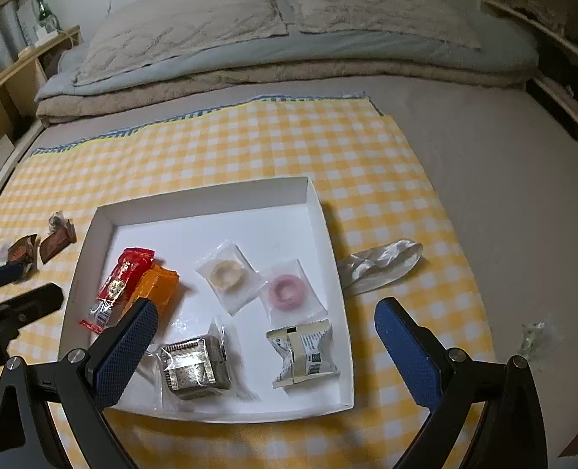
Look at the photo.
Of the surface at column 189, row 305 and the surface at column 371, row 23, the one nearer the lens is the surface at column 189, row 305.
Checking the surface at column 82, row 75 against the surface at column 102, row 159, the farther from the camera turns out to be the surface at column 82, row 75.
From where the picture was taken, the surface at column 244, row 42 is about 53.8 cm away.
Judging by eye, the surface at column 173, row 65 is 53.2 cm from the camera.
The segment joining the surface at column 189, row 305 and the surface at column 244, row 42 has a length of 63.6 cm.
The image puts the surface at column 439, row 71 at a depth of 58.6 cm.
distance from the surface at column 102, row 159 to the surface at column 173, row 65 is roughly 32.1 cm
